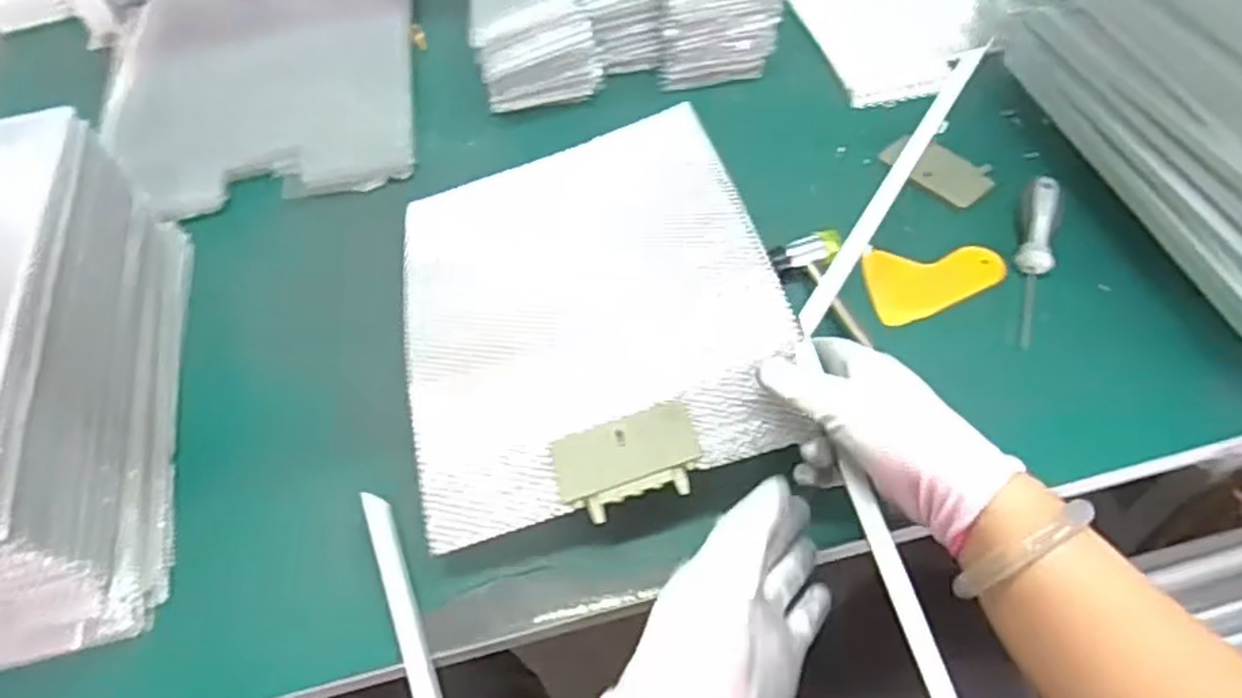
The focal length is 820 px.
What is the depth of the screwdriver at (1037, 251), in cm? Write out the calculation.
Opposite edges: (1042, 175), (1026, 348)
Real size across the view ≈ 12.7 cm
Size in the image = √((1042 − 1026)² + (348 − 175)²) = 174 px
Distance from the camera = focal length × real size ÷ size in the image = 820 × 12.7 ÷ 174 = 59.9 cm
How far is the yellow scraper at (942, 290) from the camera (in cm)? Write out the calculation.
Opposite edges: (863, 277), (1008, 271)
Real size across the view ≈ 10.8 cm
Size in the image = √((1008 − 863)² + (277 − 271)²) = 145 px
Distance from the camera = focal length × real size ÷ size in the image = 820 × 10.8 ÷ 145 = 61.1 cm
